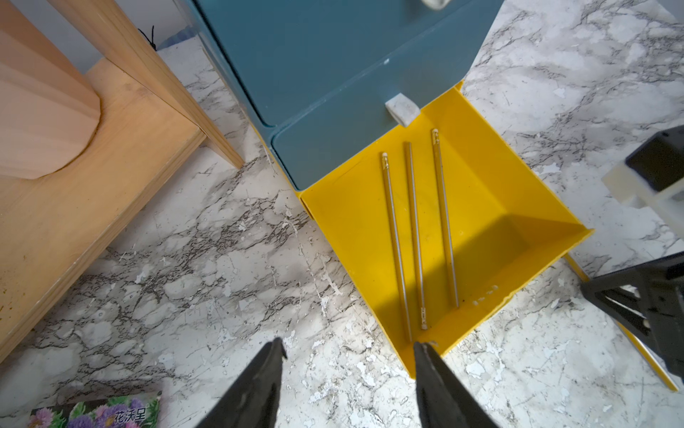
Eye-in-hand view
distance camera pixel [70, 297]
[A] 15.1 centimeters
[B] 25.9 centimeters
B
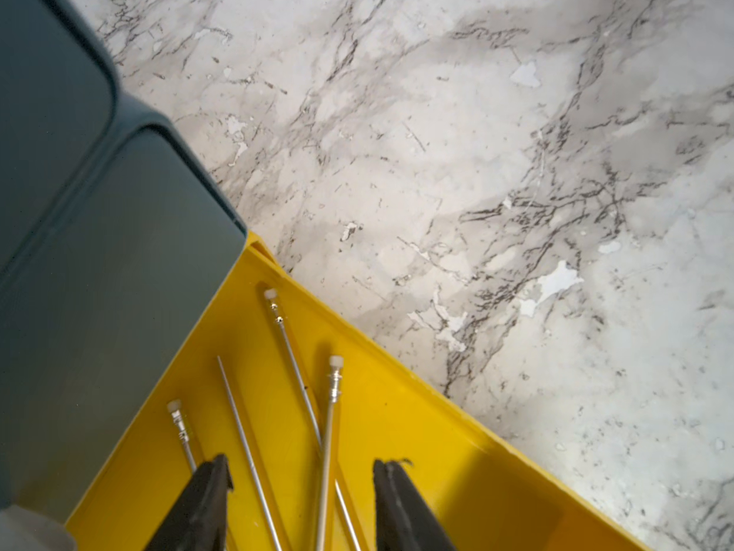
distance camera pixel [166, 127]
[A] 7.4 centimeters
[B] 12.1 centimeters
A
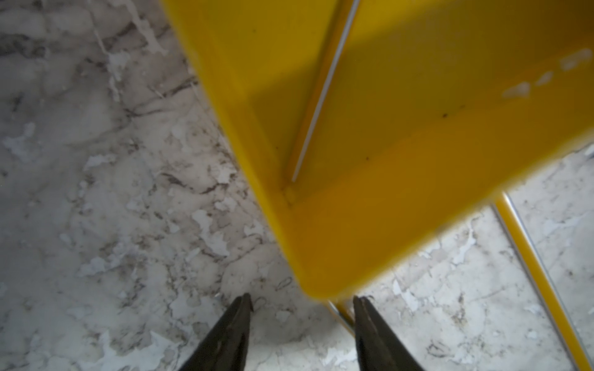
distance camera pixel [284, 37]
[A] 3.2 centimeters
[B] 5.2 centimeters
[C] 8.6 centimeters
[D] 1.9 centimeters
C
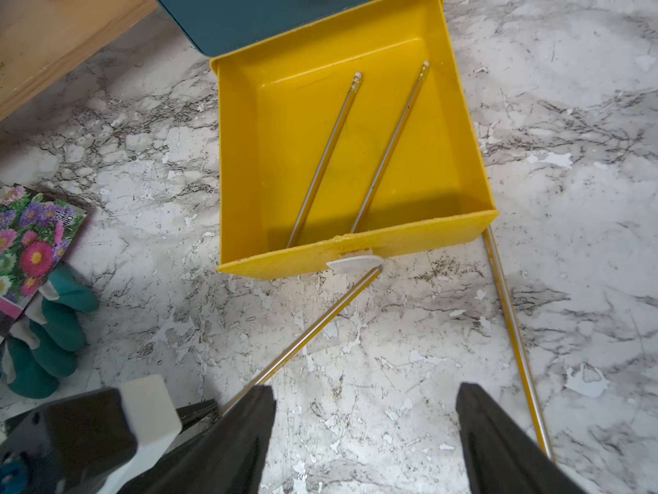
distance camera pixel [116, 87]
[A] 62.1 centimeters
[B] 14.2 centimeters
[C] 23.2 centimeters
[D] 38.0 centimeters
D
